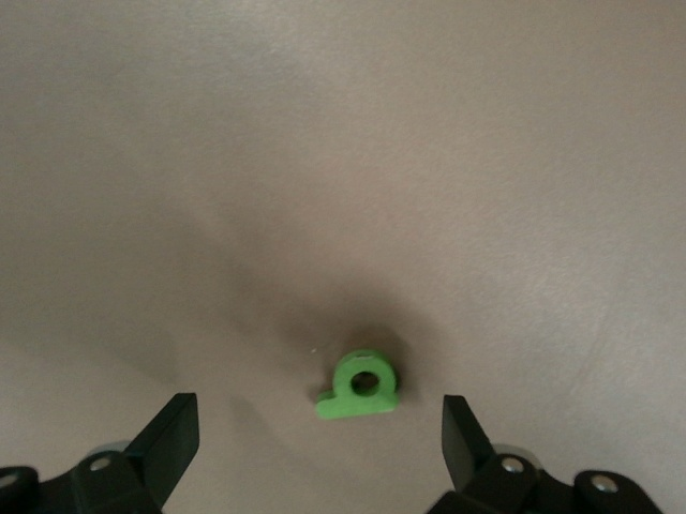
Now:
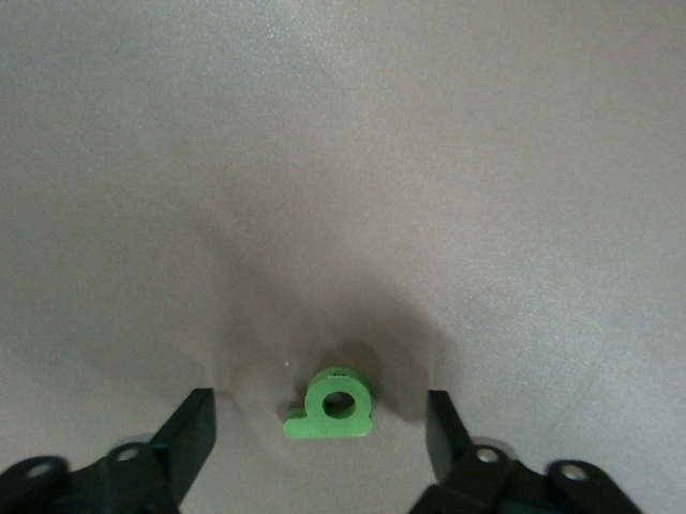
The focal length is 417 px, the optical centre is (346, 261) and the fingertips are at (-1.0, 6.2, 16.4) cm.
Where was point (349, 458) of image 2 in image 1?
[380, 434]
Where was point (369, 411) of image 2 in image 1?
[394, 388]
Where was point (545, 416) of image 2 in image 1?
[560, 380]
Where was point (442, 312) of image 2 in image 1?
[453, 290]
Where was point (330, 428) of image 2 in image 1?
[359, 406]
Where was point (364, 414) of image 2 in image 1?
[390, 391]
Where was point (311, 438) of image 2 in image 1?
[342, 417]
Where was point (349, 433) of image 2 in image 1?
[377, 409]
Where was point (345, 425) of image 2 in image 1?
[373, 402]
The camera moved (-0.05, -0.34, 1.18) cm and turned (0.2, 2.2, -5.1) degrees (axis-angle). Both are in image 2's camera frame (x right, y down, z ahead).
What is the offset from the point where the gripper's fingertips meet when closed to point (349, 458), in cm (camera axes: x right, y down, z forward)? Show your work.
Match in image 1: (380, 434)
Lens distortion: small
Without the rotation = (380, 434) rotated by (-0.2, -2.2, 5.1) degrees = (348, 437)
Parallax in y = 437 - 458 = -21 px
Pixels from centre = 437 - 261 = 176 px
Depth = (focal length × move down - pixels from centre × move ahead) / parallax = (417 × (-0.34) - 176 × 1.18) / (-21) = (-141.78 - 207.68) / (-21) = -349.46 / (-21) = 16.6 cm
Right of the camera = (x - centre x) × depth / focal length = (349 - 346) × 16.6 / 417 = 0.1 cm
Down from the camera = (y - centre y) × depth / focal length = (458 - 261) × 16.6 / 417 = 7.8 cm
From the fingertips = (right, down, depth) - fingertips = (0.1, 7.8, 16.6) - (-1.0, 6.2, 16.4) = (1.1, 1.6, 0.2) cm
Between the fingers? maybe
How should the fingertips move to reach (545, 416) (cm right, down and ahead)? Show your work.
Match in image 1: (560, 380)
Lens distortion: small
Without the rotation = (560, 380) rotated by (-0.2, -2.2, 5.1) degrees = (529, 397)
Parallax in y = 397 - 416 = -19 px
Pixels from centre = 397 - 261 = 136 px
Depth = (focal length × move down - pixels from centre × move ahead) / parallax = (417 × (-0.34) - 136 × 1.18) / (-19) = (-141.78 - 160.48) / (-19) = -302.26 / (-19) = 15.9 cm
Right of the camera = (x - centre x) × depth / focal length = (545 - 346) × 15.9 / 417 = 7.6 cm
Down from the camera = (y - centre y) × depth / focal length = (416 - 261) × 15.9 / 417 = 5.9 cm
From the fingertips = (right, down, depth) - fingertips = (7.6, 5.9, 15.9) - (-1.0, 6.2, 16.4) = (8.6, -0.3, -0.5) cm
Between the fingers? no
